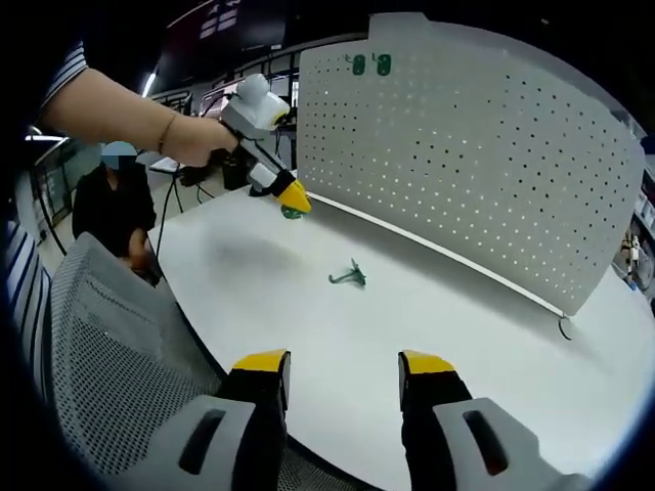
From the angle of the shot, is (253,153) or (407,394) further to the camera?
(253,153)

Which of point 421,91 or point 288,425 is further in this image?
point 421,91

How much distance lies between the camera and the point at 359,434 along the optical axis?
0.142 meters

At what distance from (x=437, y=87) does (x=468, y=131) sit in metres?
0.085

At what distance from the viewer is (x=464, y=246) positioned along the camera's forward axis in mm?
338

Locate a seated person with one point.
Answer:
(114,194)

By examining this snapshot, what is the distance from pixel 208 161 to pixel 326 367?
11.80 inches

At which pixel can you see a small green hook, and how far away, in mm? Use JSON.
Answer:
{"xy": [350, 274], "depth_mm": 309}

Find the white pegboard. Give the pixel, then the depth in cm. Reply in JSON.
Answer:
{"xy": [462, 132], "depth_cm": 25.4}

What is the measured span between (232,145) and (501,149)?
1.204 feet

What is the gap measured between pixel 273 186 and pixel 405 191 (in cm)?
23.3

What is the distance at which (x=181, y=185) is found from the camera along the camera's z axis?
2.511 m

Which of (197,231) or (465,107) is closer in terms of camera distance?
(465,107)

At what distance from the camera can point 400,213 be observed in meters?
0.395

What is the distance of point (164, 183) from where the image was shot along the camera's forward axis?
2574 mm

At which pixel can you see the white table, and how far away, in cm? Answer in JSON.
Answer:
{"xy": [307, 327], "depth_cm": 23.8}

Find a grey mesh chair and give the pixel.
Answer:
(101,338)

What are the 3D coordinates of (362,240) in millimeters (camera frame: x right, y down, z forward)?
(41, -18, 387)

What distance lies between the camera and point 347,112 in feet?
1.169

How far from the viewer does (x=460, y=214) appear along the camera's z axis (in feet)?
1.049

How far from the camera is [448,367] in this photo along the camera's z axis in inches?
3.13

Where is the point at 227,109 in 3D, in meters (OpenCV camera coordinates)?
(-0.136, -0.171, 0.194)
